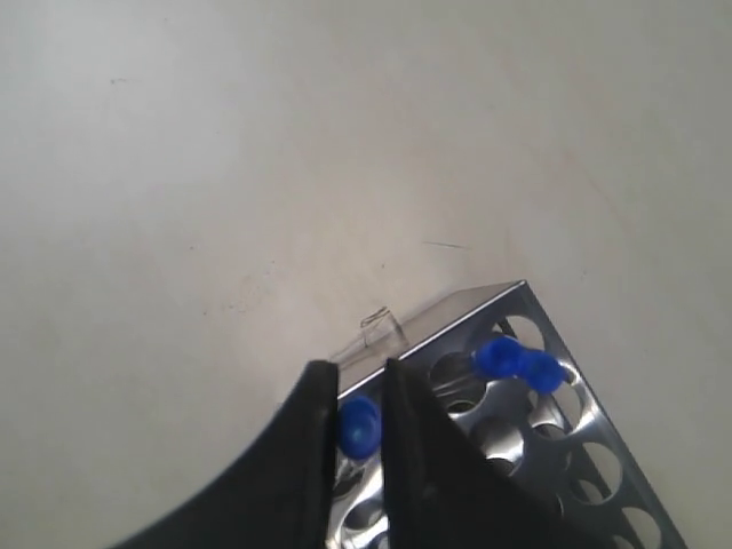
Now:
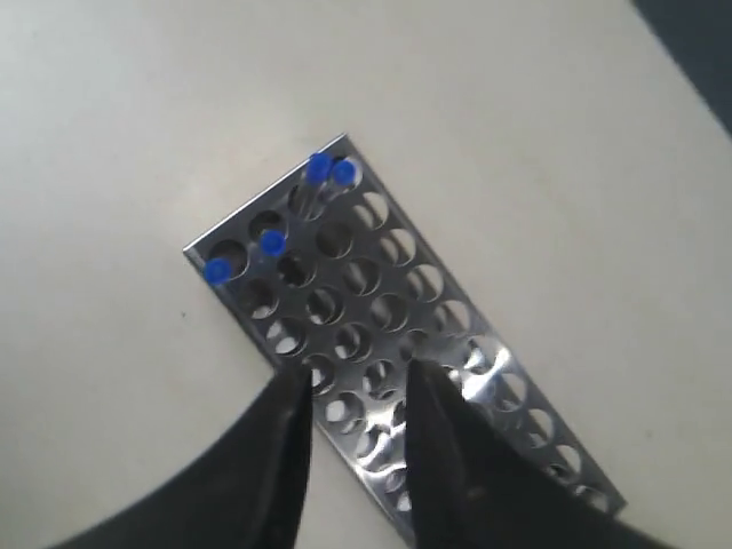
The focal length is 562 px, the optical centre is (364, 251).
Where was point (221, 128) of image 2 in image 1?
[334, 217]
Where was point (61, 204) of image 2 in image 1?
[113, 301]
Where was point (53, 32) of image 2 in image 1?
[136, 70]
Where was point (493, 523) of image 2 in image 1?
on the gripper
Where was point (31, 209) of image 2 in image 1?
[74, 306]
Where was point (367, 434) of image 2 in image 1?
out of view
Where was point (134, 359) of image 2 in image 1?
hidden
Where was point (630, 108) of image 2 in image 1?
out of view
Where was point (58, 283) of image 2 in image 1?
[94, 411]
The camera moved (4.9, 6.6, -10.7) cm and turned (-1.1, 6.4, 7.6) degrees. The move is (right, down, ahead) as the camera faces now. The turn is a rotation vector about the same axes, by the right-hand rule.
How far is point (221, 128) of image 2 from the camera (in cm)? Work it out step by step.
In image 1: (334, 217)
Lens distortion: small
Without the rotation = (334, 217) rotated by (1.1, -6.4, -7.6) degrees = (265, 214)
Shift in y = 214 - 128 = 86 px
Pixels from centre = 214 - 251 = -37 px
Depth = (focal length * move down - pixels from centre * move ahead) / shift = (562 * 6.6 - (-37) * (-10.7)) / 86 = (3709.2 - 395.9) / 86 = 3313.3 / 86 = 38.5 cm
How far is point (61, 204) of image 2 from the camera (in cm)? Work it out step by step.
In image 1: (113, 301)
Lens distortion: small
Without the rotation = (113, 301) rotated by (1.1, -6.4, -7.6) degrees = (43, 332)
Shift in y = 332 - 204 = 128 px
Pixels from centre = 332 - 251 = 81 px
Depth = (focal length * move down - pixels from centre * move ahead) / shift = (562 * 6.6 - 81 * (-10.7)) / 128 = (3709.2 - (-866.7)) / 128 = 4575.9 / 128 = 35.7 cm
